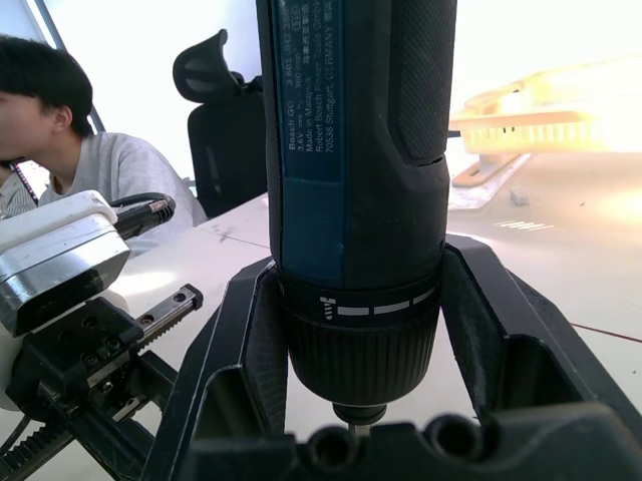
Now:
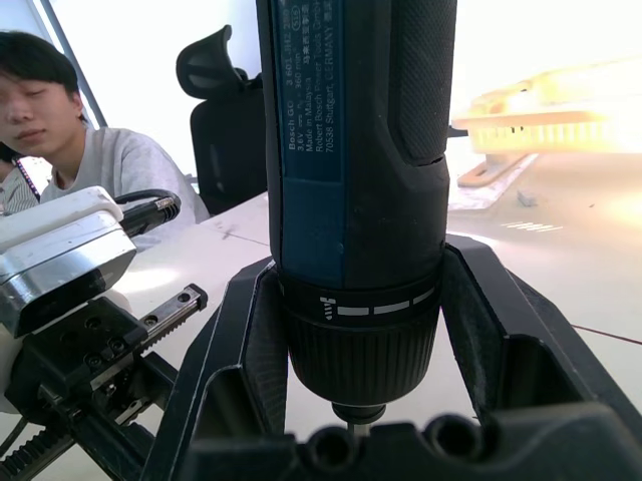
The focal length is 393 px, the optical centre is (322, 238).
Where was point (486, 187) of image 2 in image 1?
[479, 187]
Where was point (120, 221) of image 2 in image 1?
[114, 224]
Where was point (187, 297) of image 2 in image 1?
[182, 297]
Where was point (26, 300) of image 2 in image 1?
[22, 299]
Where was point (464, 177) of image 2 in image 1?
[458, 178]
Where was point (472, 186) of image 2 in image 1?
[466, 186]
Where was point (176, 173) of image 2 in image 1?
[173, 177]
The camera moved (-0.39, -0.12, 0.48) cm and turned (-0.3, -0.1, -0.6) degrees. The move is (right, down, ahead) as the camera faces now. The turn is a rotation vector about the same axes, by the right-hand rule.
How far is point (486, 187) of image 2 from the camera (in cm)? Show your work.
In image 1: (479, 187)
Lens distortion: small
Without the rotation = (479, 187) rotated by (0.3, 0.1, 0.6) degrees = (480, 187)
Shift in x = 480 - 486 = -6 px, too small to triangulate
Estimated depth ~ 48.5 cm
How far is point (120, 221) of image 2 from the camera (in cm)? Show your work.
In image 1: (114, 224)
Lens distortion: small
Without the rotation = (114, 224) rotated by (0.3, 0.1, 0.6) degrees = (115, 220)
Shift in x = 115 - 120 = -5 px, too small to triangulate
Estimated depth ~ 13.8 cm
